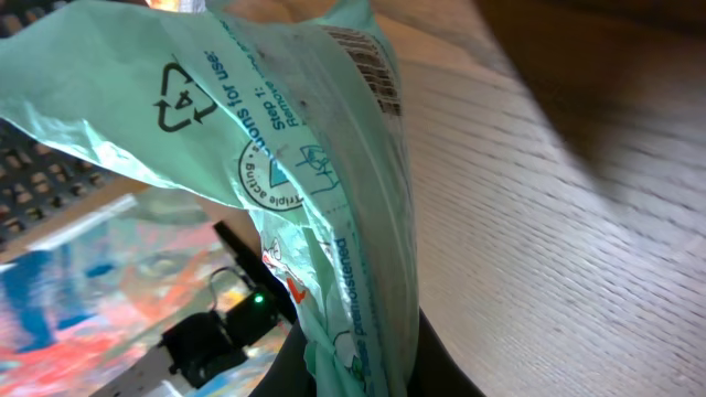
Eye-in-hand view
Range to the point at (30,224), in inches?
Approximately 16.1 inches
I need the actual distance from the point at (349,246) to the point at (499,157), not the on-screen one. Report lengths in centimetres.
Approximately 7.7 centimetres
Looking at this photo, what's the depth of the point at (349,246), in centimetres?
Approximately 5.6 centimetres
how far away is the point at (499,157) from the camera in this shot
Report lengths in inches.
Approximately 4.5 inches
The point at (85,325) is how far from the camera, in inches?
Approximately 40.0 inches
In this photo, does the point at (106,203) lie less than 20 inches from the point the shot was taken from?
No
